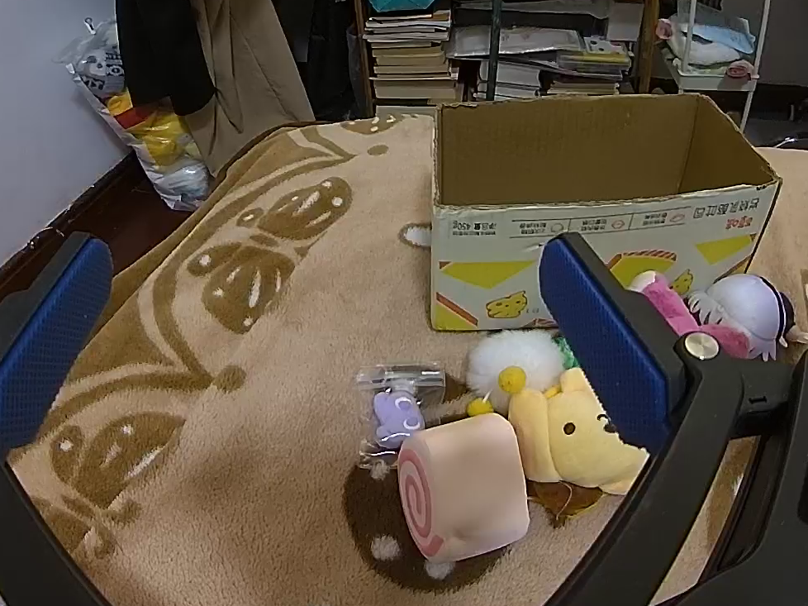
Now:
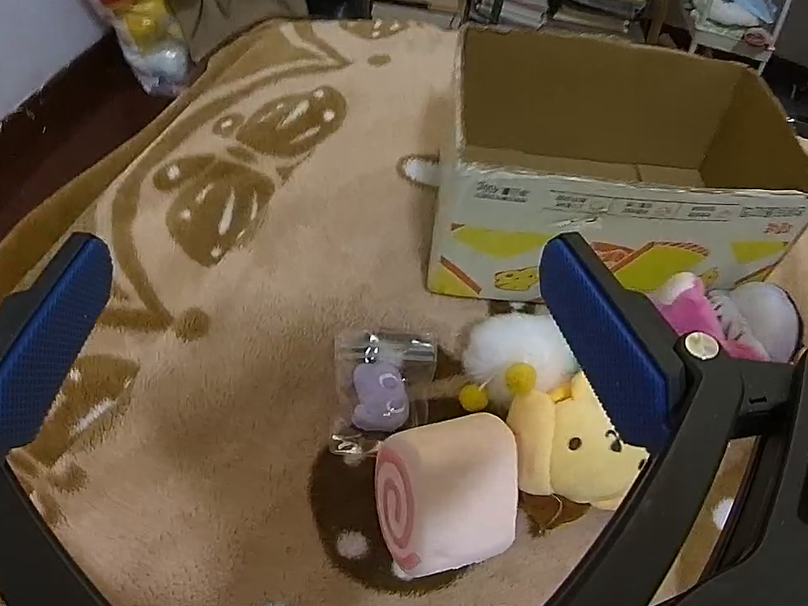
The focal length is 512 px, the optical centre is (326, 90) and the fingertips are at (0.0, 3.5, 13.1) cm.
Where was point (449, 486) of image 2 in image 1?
[460, 473]
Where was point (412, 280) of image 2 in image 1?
[418, 322]
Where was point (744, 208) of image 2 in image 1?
[697, 209]
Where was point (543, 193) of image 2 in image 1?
[507, 224]
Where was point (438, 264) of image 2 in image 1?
[436, 302]
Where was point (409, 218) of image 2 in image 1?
[412, 274]
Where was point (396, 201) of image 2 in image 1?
[400, 262]
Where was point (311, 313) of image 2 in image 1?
[333, 358]
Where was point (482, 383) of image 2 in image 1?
[485, 395]
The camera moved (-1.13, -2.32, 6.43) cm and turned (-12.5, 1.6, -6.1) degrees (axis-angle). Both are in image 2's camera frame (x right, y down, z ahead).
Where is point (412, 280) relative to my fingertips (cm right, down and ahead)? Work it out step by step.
In image 1: (418, 322)
Lens distortion: too large to triangulate
Depth by eye ≈ 30.2 cm
Right of the camera ≈ 5.4 cm
Down from the camera ≈ 11.9 cm
Offset = (right, down, depth) - fingertips = (5.4, 11.9, 30.2) - (0.0, 3.5, 13.1) = (5.4, 8.4, 17.1) cm
Would closing now pinch that exact spot? no
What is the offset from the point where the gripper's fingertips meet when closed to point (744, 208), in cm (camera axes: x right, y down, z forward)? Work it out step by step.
In image 1: (697, 209)
Lens distortion: too large to triangulate
Depth by eye ≈ 20.0 cm
Right of the camera ≈ 22.5 cm
Down from the camera ≈ 6.4 cm
Offset = (right, down, depth) - fingertips = (22.5, 6.4, 20.0) - (0.0, 3.5, 13.1) = (22.5, 2.9, 6.9) cm
Would closing now pinch that exact spot? no
